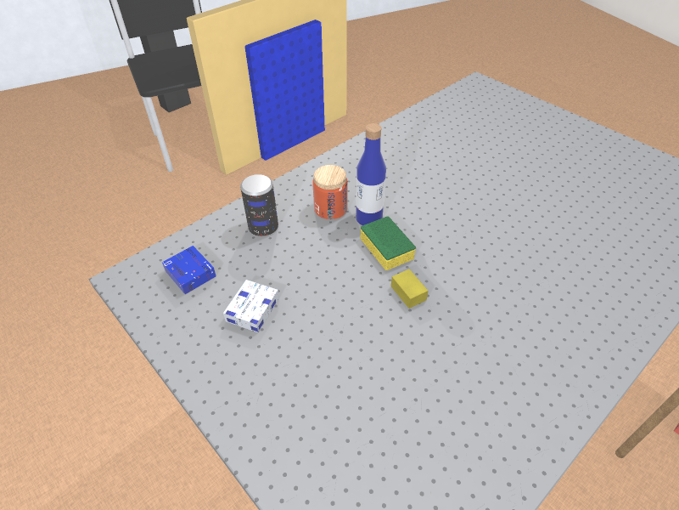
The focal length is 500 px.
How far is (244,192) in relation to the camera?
0.99 metres

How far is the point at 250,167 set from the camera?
2.67 metres

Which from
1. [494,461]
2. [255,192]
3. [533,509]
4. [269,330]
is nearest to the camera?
[533,509]

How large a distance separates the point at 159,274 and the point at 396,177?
23.23 inches

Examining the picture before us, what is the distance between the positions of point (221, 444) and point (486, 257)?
0.62 m

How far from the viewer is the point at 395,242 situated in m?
1.01

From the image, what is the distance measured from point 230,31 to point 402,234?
5.301ft

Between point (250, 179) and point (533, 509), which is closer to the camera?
point (533, 509)

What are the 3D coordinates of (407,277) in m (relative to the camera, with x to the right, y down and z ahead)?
(0.131, 0.043, 0.954)

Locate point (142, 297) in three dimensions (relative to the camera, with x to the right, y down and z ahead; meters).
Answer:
(-0.383, 0.081, 0.966)

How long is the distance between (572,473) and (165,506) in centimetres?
126.9

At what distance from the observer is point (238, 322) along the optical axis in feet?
2.98

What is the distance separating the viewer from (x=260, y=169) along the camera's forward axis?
2.66m

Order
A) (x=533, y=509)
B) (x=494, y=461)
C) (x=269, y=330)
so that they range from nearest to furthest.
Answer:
1. (x=533, y=509)
2. (x=494, y=461)
3. (x=269, y=330)

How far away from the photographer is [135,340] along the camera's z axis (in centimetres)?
89.9

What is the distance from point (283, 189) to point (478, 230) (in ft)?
1.50

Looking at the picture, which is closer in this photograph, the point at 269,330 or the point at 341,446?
the point at 341,446

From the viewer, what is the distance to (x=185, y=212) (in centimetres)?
243.1

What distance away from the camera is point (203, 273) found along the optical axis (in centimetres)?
96.9

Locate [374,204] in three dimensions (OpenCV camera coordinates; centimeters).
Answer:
(7.4, -10.6, 105.0)

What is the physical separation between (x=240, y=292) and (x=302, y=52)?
6.179 feet

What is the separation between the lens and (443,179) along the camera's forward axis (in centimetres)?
120.6

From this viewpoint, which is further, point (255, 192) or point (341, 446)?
point (255, 192)
